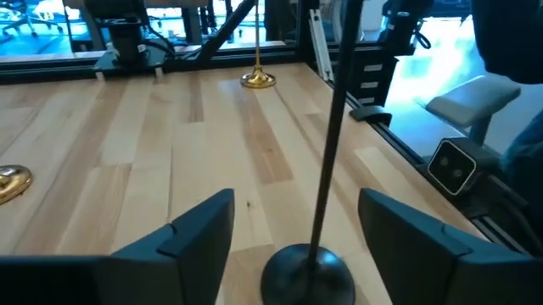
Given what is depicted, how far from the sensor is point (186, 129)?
400 mm

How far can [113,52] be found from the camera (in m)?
0.600

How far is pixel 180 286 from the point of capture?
6.0cm

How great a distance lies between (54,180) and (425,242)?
37.1 centimetres

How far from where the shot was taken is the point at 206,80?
1.805 feet

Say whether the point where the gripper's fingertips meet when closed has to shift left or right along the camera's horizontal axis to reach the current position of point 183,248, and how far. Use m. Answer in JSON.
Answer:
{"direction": "left", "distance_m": 0.030}

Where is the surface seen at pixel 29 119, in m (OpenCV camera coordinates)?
(-0.376, -0.054, 0.418)

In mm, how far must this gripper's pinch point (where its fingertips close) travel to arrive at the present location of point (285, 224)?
158

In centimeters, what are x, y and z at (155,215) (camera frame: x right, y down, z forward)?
(-11.5, 5.9, 26.8)

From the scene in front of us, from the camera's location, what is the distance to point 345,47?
0.345ft

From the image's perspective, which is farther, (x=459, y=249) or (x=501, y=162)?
(x=501, y=162)

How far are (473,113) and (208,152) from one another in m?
0.556

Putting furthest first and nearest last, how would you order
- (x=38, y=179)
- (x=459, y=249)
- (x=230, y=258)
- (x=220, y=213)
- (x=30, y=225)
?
(x=38, y=179) > (x=30, y=225) > (x=230, y=258) > (x=220, y=213) > (x=459, y=249)

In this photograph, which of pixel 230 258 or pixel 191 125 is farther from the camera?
pixel 191 125

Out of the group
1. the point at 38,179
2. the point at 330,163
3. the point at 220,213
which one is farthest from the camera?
the point at 38,179

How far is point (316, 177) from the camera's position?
31.6 centimetres

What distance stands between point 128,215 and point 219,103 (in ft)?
0.824

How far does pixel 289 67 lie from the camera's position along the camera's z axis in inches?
24.47

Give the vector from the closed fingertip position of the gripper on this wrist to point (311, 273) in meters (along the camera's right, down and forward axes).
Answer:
(0.018, 0.066, 0.087)

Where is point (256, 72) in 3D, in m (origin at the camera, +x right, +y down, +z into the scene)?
(-0.032, -0.161, 0.536)

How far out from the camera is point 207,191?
0.971ft

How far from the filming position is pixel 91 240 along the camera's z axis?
9.58 inches

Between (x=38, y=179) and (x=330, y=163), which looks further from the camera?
(x=38, y=179)

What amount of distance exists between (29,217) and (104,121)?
0.190m

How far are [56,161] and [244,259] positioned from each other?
0.909 feet

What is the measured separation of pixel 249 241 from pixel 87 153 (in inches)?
9.95

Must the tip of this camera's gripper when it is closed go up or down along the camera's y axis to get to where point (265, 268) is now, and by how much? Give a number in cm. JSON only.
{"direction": "down", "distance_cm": 7.1}
